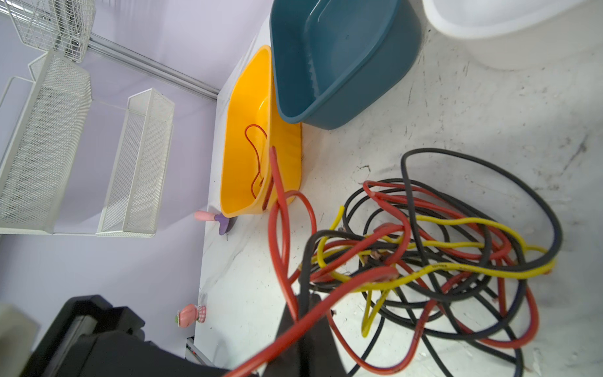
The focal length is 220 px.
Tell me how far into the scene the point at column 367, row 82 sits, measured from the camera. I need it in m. ~0.198 metres
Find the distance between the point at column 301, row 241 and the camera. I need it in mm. ~297 millimetres
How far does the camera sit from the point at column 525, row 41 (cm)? ~11.4 centimetres
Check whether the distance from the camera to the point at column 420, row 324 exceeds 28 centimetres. No
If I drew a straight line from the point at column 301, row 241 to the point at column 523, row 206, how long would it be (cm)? ~21.8 centimetres
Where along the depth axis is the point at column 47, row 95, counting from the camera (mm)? ~412 millimetres
